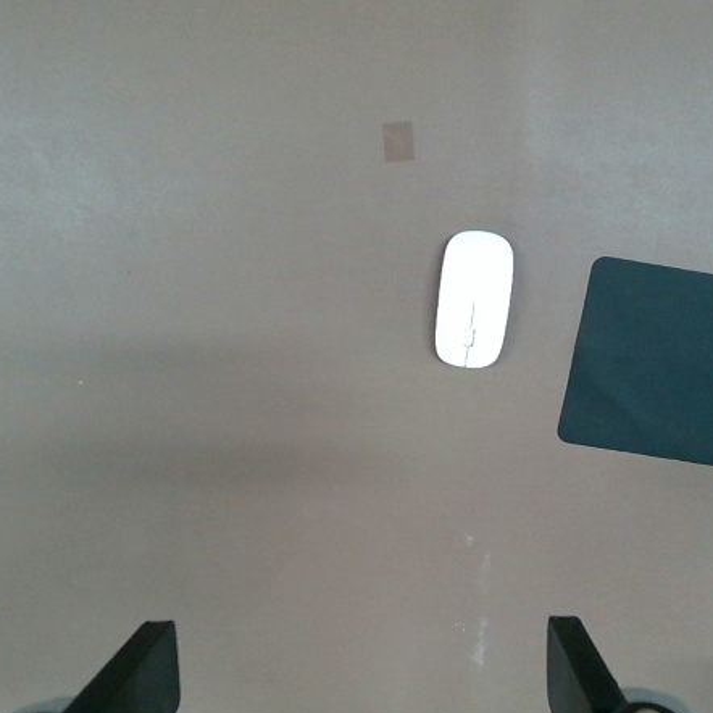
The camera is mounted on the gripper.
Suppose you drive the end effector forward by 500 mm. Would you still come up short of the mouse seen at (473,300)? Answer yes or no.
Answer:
No
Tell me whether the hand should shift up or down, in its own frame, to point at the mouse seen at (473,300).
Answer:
Up
